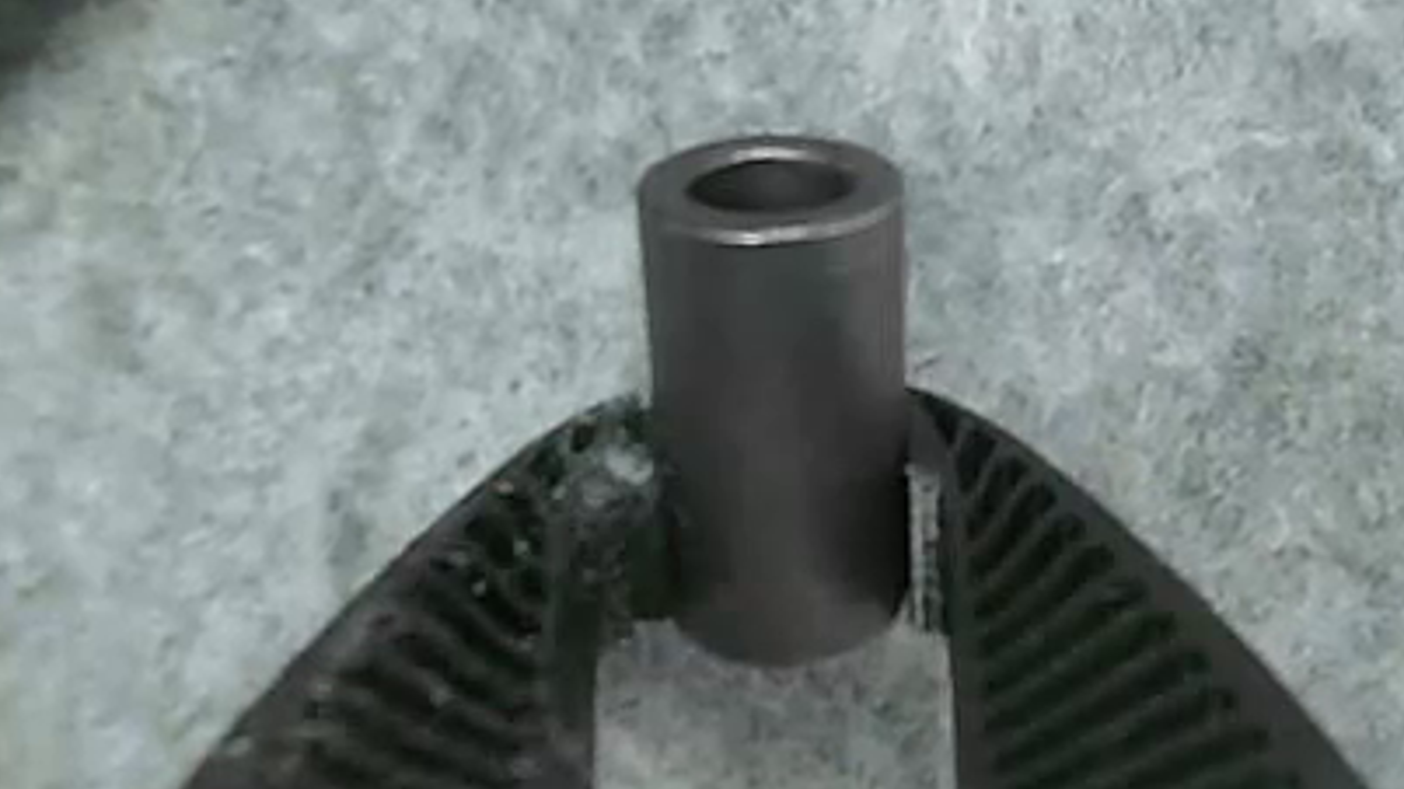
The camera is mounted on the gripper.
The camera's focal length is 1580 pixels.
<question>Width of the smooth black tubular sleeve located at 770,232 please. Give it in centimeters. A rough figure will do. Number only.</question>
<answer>2</answer>
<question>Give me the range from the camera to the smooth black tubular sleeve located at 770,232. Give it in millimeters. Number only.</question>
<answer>105</answer>
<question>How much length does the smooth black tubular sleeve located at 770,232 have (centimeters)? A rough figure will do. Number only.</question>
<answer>4</answer>
